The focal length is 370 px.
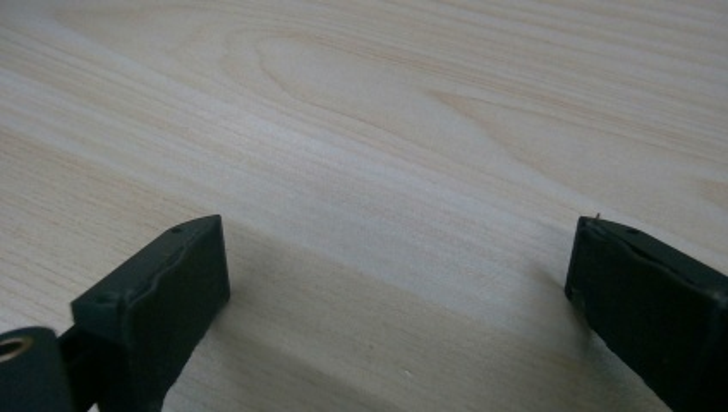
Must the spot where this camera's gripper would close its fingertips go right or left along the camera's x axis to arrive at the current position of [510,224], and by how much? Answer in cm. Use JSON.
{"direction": "right", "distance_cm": 3.4}

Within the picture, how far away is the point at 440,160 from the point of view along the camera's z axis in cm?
12.0

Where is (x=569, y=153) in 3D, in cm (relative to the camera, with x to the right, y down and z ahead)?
(6.7, -1.7, 12.1)

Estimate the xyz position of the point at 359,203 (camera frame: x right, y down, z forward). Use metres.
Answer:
(-0.001, -0.001, 0.113)

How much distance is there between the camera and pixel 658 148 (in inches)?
4.79

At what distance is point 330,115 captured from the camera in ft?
0.421

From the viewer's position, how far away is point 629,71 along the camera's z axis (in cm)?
13.8

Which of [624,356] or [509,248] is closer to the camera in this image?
[624,356]

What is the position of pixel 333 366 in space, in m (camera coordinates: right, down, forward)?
(-0.007, 0.040, 0.092)

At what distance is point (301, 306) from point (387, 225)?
0.108ft

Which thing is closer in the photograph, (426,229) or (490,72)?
(426,229)

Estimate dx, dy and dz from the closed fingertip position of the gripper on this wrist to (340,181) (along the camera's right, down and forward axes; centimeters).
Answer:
(-1.6, -1.4, 0.4)

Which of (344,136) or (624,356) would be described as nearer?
(624,356)

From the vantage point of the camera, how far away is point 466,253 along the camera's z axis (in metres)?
0.105

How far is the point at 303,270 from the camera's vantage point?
0.338 feet

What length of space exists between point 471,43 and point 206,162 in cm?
10.8

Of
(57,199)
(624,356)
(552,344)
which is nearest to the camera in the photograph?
(624,356)

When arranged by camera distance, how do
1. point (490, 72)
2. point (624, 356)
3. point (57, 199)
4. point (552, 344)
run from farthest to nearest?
point (490, 72), point (57, 199), point (552, 344), point (624, 356)

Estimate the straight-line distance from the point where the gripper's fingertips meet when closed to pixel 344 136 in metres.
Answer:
0.035

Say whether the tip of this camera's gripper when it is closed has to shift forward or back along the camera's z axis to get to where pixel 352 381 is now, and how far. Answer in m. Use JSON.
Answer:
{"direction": "back", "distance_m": 0.022}

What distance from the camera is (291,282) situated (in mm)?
102

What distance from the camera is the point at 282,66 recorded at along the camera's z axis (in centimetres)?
14.0

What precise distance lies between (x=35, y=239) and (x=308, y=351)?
3.43 inches

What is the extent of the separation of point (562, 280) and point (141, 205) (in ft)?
0.407

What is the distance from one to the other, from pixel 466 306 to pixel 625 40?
128 millimetres

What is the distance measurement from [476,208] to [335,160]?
46 millimetres

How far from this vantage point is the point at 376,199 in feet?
0.372
